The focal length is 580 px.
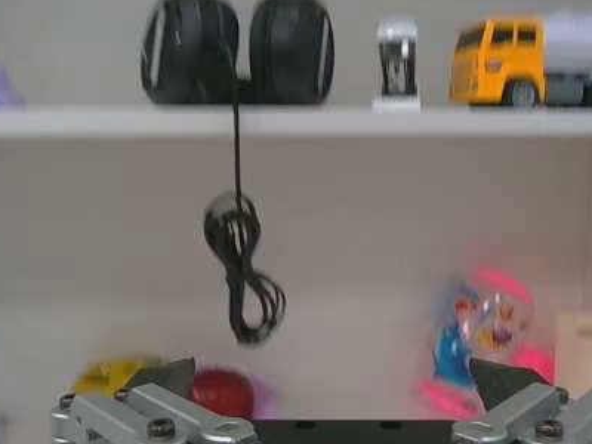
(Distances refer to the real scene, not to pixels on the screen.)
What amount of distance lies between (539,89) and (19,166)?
1.774 ft

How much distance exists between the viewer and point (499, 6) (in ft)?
2.278

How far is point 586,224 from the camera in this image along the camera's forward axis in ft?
2.433

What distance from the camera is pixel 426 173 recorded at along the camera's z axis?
70.3 cm

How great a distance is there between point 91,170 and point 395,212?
0.356 metres

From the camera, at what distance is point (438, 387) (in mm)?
679

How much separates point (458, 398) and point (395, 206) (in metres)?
0.237

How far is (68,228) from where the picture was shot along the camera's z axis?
25.77 inches

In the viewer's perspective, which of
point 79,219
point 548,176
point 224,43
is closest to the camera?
point 224,43

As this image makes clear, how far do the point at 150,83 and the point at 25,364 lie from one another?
0.391 metres

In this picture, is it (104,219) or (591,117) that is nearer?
(591,117)

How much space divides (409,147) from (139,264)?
345 millimetres

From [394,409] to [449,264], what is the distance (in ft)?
0.629

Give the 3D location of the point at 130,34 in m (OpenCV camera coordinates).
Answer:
(-0.181, -0.205, 0.642)

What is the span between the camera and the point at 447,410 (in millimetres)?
677

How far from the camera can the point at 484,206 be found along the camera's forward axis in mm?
719

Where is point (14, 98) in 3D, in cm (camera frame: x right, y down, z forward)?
(-24.2, -10.6, 50.2)

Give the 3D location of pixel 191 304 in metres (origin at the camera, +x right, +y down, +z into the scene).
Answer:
(-0.123, 0.097, 0.684)

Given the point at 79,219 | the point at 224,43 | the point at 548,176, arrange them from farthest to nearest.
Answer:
the point at 548,176 → the point at 79,219 → the point at 224,43

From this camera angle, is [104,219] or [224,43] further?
[104,219]

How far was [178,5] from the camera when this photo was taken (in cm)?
45.0

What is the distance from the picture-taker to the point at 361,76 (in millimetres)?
683
